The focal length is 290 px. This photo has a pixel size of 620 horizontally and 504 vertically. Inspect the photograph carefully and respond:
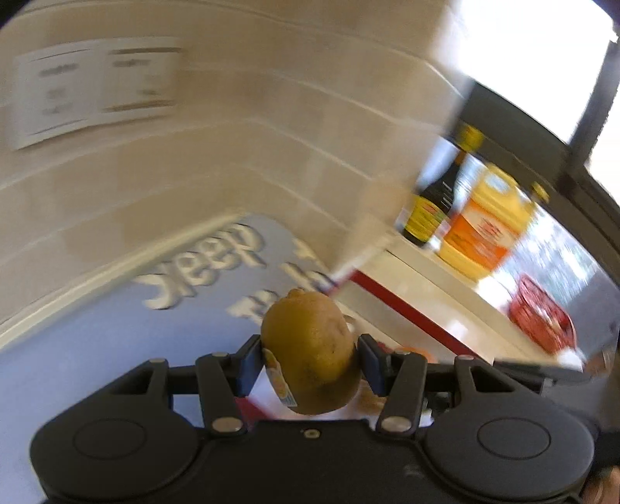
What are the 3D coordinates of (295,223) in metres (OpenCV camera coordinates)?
(-0.025, -0.071, 0.407)

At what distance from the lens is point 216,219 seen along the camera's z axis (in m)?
0.420

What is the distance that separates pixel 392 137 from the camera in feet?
0.910

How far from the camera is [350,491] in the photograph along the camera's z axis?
0.137ft

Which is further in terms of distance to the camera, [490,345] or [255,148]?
[490,345]

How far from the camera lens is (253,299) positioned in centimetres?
36.7

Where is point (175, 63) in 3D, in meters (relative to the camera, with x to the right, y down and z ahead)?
(-0.137, -0.210, 0.209)

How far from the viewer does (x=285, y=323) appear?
0.432 ft

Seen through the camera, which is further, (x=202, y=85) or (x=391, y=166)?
(x=391, y=166)

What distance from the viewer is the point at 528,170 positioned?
0.421 metres

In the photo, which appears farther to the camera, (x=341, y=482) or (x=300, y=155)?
(x=300, y=155)

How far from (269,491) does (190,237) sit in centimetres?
38.7

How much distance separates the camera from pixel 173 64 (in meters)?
0.207

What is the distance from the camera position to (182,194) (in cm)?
34.3

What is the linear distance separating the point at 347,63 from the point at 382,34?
0.180 ft

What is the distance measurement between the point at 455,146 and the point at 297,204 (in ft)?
1.102

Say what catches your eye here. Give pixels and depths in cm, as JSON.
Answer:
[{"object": "dark sauce bottle", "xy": [433, 201], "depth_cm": 50.9}, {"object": "tiled wall", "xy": [232, 155], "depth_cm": 37.4}, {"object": "kiwi", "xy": [312, 352], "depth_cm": 12.4}, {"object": "yellow oil jug", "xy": [488, 224], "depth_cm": 47.3}]

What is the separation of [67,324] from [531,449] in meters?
0.386
